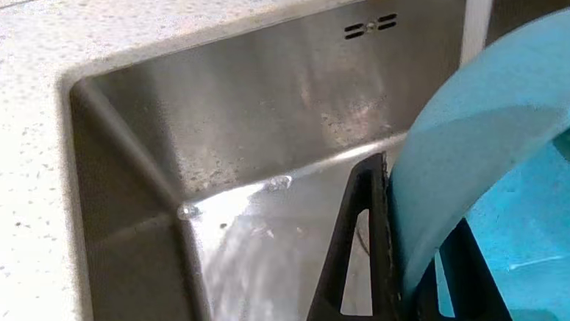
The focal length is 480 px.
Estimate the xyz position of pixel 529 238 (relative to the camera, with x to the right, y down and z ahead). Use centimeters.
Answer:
(8.6, 2.7, 15.6)

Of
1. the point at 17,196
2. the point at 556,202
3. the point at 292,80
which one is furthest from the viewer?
the point at 292,80

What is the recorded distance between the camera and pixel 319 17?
0.414 metres

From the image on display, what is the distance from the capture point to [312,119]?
1.629 feet

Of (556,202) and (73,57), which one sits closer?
(556,202)

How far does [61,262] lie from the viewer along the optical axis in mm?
305

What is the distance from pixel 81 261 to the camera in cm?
31.1

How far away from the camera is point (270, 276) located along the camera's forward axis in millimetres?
483

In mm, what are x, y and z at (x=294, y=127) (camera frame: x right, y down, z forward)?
(12, -33, 499)

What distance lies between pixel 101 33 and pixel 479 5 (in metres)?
0.317

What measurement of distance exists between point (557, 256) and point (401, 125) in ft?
1.301

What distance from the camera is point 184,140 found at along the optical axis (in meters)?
0.476

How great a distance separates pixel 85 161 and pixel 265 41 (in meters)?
0.172

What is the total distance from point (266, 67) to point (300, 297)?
0.223m

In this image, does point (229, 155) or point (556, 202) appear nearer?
point (556, 202)

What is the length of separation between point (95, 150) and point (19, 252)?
0.344 feet

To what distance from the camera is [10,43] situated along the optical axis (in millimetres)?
429

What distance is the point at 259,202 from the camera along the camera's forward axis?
0.528m

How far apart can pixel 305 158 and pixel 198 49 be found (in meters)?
0.179

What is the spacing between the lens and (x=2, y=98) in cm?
39.3

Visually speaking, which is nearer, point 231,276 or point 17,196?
point 17,196

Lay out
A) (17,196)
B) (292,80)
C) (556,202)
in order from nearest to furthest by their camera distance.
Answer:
(556,202)
(17,196)
(292,80)

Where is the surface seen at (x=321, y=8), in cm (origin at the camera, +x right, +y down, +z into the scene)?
(3.2, -12.8, 41.0)
